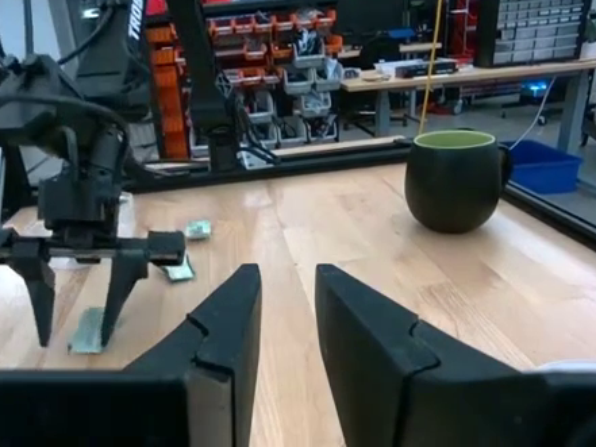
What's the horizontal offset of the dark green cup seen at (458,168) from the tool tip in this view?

8.6 inches right

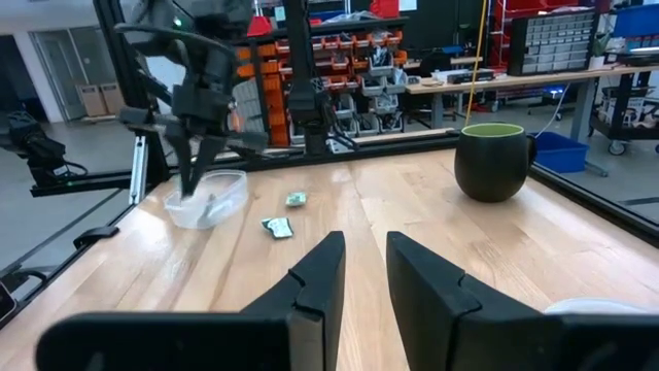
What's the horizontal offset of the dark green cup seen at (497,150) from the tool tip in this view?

8.6 inches right

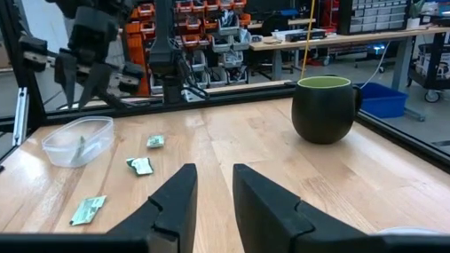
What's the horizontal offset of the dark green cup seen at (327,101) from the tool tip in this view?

8.6 inches right

